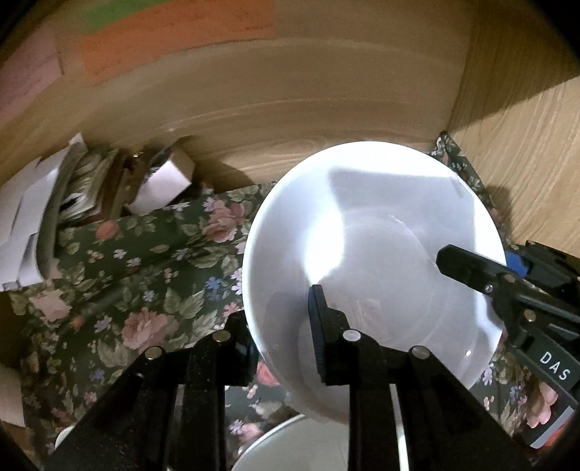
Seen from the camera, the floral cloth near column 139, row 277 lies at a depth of 0.215 m.
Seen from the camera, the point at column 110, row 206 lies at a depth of 0.163 m.
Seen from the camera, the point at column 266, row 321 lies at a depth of 0.089 m.
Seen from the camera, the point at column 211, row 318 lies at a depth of 0.199 m.
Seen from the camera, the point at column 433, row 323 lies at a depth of 0.119 m.
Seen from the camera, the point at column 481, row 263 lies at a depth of 0.088 m.
